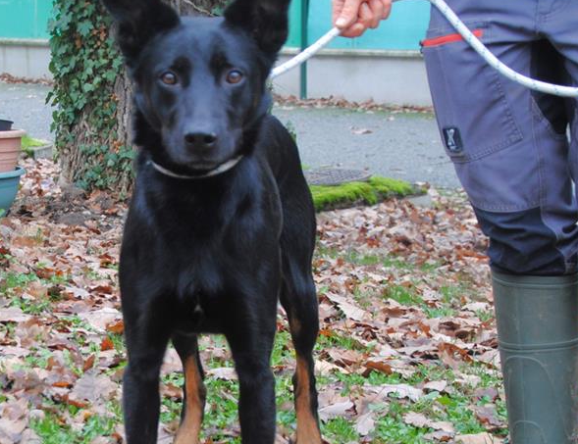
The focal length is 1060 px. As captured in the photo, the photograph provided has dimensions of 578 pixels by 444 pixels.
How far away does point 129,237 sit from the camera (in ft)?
9.06

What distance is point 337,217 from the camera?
7855mm

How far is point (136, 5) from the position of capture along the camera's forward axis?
272 centimetres

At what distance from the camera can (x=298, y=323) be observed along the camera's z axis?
3523mm

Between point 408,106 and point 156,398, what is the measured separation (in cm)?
1320

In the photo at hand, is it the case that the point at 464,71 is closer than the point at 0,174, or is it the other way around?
the point at 464,71

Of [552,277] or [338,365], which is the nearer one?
[552,277]

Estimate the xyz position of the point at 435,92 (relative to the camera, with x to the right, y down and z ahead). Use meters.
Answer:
(0.41, -0.36, 2.99)

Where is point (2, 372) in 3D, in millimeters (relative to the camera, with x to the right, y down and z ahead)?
(-1079, 568, 3904)

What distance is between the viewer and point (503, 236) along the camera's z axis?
2.90 m

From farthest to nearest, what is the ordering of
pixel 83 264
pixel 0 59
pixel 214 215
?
pixel 0 59 > pixel 83 264 > pixel 214 215

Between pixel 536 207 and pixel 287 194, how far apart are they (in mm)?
933

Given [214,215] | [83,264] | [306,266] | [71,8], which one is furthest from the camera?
[71,8]

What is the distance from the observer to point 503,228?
288 cm

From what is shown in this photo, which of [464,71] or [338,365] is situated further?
[338,365]

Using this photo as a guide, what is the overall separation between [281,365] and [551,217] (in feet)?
5.85

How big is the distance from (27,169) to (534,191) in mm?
6628

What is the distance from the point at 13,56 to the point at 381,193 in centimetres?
1182

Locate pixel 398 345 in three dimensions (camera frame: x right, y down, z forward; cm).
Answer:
(51, 57, 487)

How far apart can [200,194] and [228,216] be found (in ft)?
0.29

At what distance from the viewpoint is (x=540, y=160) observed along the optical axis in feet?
9.25

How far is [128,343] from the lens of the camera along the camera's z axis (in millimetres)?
2738

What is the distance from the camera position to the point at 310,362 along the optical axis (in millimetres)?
3504
